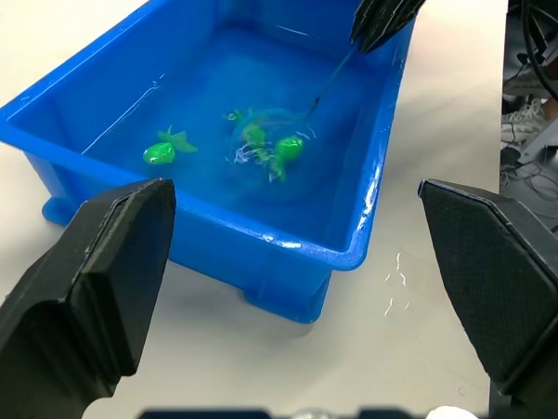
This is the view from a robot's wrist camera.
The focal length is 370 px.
Of pixel [257, 204] and the tub @ [347, 256], the lower depth value goes to the tub @ [347, 256].
The vector from the tub @ [347, 256] to pixel [212, 23] has a length of 28 centimeters.
For pixel [237, 123] versus pixel [324, 393], the deeper object is pixel [237, 123].
The camera is separated from pixel [212, 23] by 34 centimeters.
The z-distance from the camera to pixel [98, 150] is 24 centimeters.
